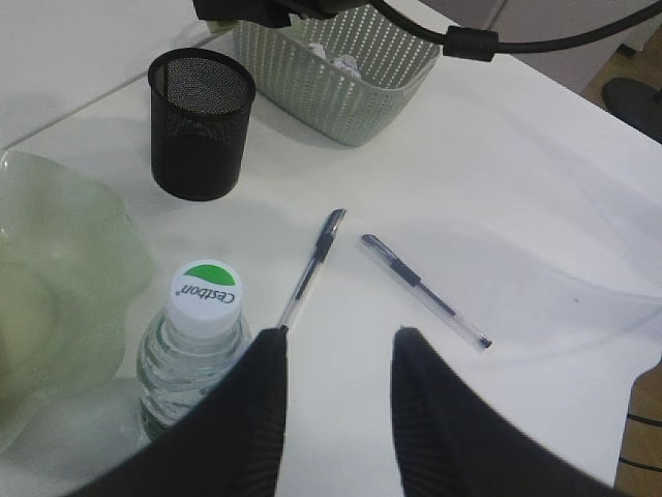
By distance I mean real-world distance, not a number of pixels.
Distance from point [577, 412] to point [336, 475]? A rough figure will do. Approx. 23 centimetres
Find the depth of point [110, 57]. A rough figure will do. Approx. 54 centimetres
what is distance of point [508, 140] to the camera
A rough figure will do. Approx. 66 centimetres
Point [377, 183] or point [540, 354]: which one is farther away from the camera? Point [377, 183]
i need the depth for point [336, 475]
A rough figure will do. Approx. 36 centimetres
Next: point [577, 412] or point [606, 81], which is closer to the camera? Point [577, 412]
